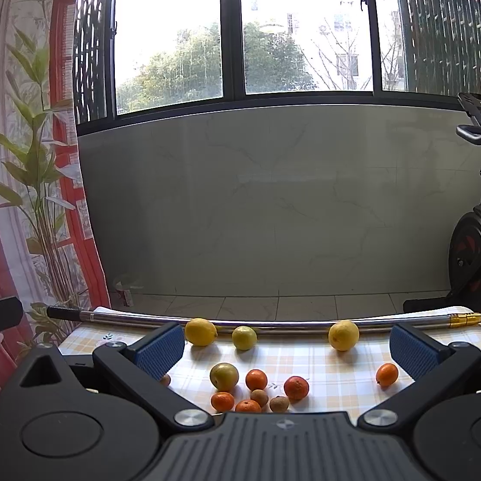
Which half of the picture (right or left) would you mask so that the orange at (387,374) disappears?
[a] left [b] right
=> [b] right
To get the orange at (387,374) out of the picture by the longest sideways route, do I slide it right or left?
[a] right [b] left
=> [b] left
